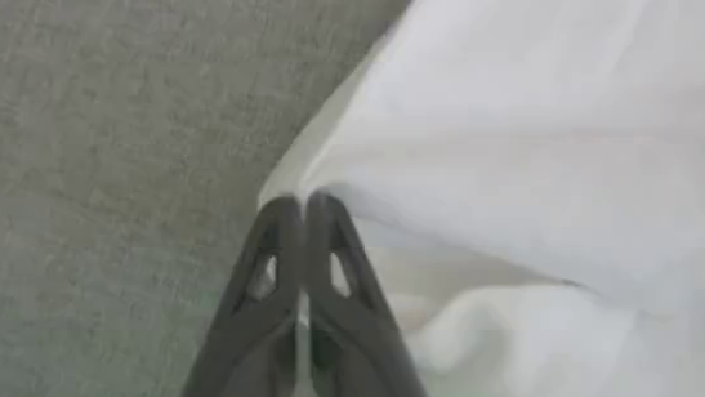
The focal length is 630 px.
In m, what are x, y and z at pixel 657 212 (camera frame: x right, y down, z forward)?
(0.075, 0.003, 0.165)

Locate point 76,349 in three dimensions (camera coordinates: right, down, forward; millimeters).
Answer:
(-63, 35, 140)

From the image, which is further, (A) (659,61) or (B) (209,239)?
(A) (659,61)

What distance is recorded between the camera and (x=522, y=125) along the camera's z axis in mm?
166

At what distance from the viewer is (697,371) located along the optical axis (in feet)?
0.505

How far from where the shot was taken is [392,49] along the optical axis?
15.6 centimetres

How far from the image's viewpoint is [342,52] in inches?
6.18

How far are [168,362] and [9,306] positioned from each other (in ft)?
0.129

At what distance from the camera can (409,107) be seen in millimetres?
157

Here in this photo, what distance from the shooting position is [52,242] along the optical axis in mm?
142

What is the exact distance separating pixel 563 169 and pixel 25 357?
13.6 centimetres

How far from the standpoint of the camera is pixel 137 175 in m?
0.146

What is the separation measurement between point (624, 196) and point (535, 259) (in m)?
0.029

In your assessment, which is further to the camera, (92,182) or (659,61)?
(659,61)

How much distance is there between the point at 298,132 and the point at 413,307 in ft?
0.163

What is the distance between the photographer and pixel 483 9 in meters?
0.165

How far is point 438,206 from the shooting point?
0.498 feet

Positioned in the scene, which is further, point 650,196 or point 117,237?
point 650,196

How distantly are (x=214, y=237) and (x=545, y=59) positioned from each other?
9.6 centimetres

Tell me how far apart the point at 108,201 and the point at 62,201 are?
1.1 centimetres

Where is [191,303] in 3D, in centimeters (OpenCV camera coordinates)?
(-3.7, 2.4, 14.4)
